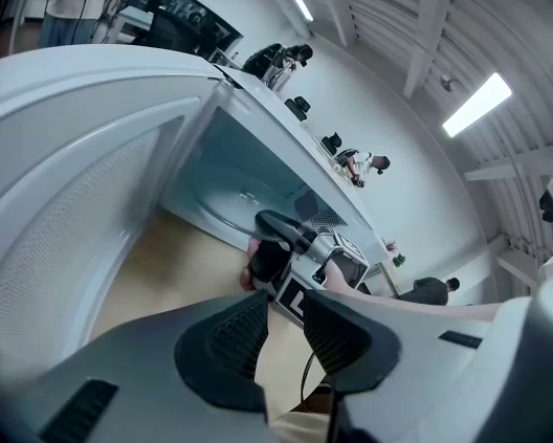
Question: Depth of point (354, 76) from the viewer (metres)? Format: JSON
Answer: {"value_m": 2.077}

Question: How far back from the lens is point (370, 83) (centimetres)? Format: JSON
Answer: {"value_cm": 198.6}

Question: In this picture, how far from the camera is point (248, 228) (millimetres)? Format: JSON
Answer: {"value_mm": 363}

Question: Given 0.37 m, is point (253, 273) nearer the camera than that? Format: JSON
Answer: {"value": true}

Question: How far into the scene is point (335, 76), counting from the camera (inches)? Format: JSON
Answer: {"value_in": 87.9}

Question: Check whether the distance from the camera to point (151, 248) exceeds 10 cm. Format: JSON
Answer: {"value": true}

